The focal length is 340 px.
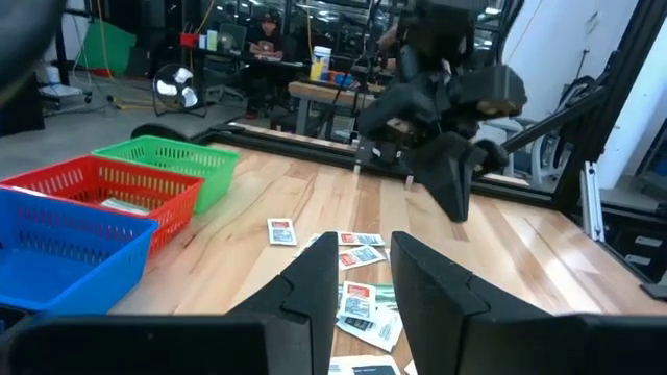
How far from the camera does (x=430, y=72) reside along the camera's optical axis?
1.094 ft

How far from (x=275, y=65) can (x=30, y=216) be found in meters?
3.394

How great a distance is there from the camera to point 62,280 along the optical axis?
284mm

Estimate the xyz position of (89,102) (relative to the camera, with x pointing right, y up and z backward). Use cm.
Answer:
(-268.9, 96.3, -364.5)

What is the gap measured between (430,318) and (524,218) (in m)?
0.618

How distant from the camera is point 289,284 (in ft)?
0.228

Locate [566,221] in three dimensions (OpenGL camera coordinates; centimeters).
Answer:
(42.8, -5.7, -62.1)

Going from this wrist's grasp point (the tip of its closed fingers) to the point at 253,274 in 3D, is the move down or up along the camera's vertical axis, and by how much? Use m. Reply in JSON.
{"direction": "down", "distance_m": 0.065}

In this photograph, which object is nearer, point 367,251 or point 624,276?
point 367,251

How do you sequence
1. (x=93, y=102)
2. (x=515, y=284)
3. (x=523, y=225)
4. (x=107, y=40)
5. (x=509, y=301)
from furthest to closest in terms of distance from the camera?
(x=107, y=40) > (x=93, y=102) > (x=523, y=225) > (x=515, y=284) > (x=509, y=301)

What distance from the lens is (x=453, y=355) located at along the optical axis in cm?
6.4

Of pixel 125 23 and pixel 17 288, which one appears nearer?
pixel 17 288

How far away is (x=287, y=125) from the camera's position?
2522 mm

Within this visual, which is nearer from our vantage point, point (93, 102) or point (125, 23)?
point (93, 102)

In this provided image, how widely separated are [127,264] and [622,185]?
467.1 cm

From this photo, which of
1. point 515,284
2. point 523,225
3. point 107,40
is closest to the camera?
point 515,284

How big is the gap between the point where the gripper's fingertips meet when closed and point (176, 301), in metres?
0.245

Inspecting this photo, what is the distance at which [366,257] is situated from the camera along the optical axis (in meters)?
0.400

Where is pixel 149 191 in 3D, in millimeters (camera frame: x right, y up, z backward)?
(-224, 0, -404)

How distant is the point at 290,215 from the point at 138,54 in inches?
195.41

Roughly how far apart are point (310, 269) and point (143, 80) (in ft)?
17.866

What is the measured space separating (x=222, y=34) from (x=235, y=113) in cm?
90.2

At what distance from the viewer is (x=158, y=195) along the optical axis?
40.3 cm

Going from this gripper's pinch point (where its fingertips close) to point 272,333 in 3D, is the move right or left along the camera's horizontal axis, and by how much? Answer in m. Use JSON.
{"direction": "left", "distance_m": 0.017}

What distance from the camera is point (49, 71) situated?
344.4 cm

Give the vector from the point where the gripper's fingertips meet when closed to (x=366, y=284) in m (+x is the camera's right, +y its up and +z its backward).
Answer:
(0.022, -0.079, -0.243)

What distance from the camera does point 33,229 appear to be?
30.6cm
